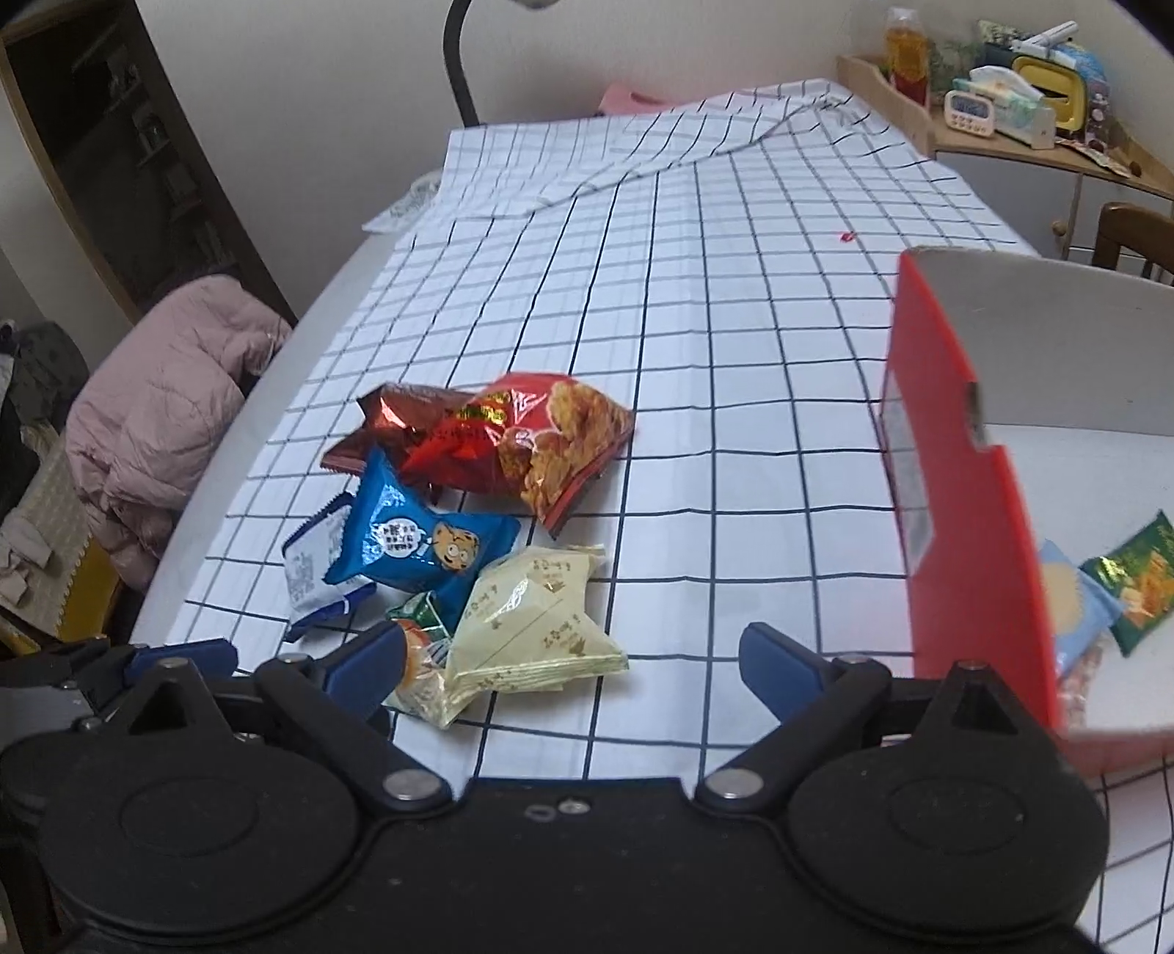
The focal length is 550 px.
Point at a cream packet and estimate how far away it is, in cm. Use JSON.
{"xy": [529, 624], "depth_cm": 21.0}
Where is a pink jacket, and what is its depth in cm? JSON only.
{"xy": [161, 410], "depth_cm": 74.9}
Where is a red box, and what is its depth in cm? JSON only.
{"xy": [968, 514], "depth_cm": 14.9}
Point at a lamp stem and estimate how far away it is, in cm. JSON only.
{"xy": [456, 67], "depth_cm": 62.1}
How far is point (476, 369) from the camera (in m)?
0.40
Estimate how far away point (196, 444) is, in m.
0.76
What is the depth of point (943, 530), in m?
0.17
